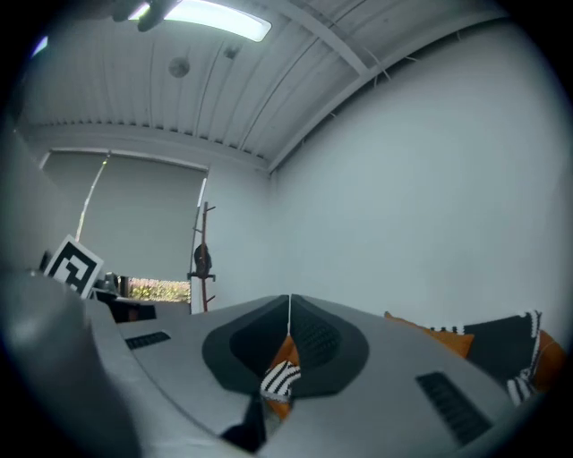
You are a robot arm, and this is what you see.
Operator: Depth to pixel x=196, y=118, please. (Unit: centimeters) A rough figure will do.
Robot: Looking through the camera, pixel x=196, y=118 is about 125 centimeters away.
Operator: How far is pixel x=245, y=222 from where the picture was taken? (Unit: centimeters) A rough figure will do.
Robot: Pixel x=245, y=222 appears at a camera distance of 176 centimeters.
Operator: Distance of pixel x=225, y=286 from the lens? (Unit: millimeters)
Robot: The depth of pixel x=225, y=286 is 1381 millimeters.
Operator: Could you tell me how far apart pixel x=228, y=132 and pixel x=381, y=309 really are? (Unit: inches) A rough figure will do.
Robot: The estimated distance from pixel x=381, y=309 to pixel x=228, y=132 is 99 inches.
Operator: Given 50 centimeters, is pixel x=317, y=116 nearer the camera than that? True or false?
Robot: false
